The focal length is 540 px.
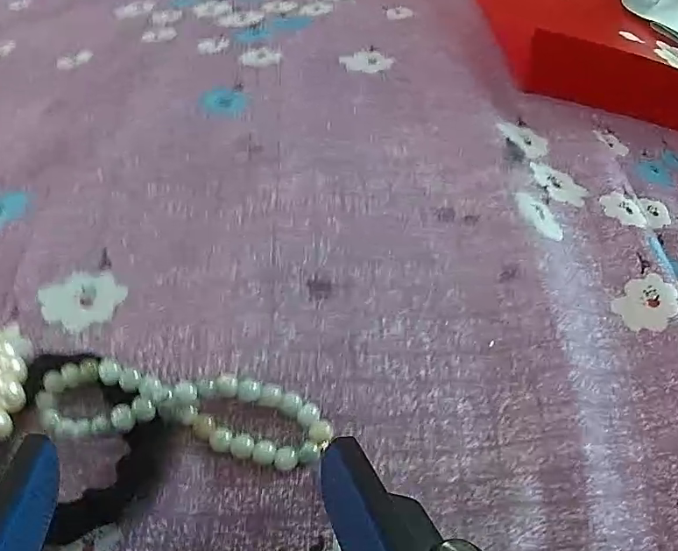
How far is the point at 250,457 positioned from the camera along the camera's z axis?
126 mm

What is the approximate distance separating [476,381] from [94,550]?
0.353ft

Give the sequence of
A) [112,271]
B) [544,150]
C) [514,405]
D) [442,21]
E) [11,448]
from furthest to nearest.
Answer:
[442,21], [544,150], [112,271], [514,405], [11,448]

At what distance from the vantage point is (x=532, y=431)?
0.442 feet

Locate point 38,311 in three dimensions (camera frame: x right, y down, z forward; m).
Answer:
(-0.093, 0.011, 0.149)

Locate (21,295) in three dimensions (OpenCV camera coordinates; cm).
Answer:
(-10.2, 0.6, 15.2)

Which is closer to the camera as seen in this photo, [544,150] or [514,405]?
[514,405]

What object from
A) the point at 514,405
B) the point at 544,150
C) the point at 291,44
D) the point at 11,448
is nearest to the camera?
the point at 11,448

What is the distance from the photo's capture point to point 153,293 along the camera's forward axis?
0.156 metres

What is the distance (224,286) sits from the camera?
0.160 metres

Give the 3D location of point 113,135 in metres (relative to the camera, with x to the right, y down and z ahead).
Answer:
(-0.093, -0.061, 0.210)

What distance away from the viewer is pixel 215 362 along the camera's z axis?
0.142 m

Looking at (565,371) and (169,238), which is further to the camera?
(169,238)

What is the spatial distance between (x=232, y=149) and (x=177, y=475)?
5.10 inches

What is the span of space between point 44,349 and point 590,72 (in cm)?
26.8

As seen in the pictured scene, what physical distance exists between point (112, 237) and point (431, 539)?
14.0cm

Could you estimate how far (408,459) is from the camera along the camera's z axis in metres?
0.129

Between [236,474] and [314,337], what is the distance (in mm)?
44

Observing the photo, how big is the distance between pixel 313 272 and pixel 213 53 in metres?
0.157

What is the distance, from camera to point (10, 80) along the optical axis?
247 mm

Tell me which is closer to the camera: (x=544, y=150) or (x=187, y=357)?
(x=187, y=357)

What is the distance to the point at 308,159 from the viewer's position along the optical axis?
0.662 feet

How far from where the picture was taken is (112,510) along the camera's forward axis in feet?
0.358
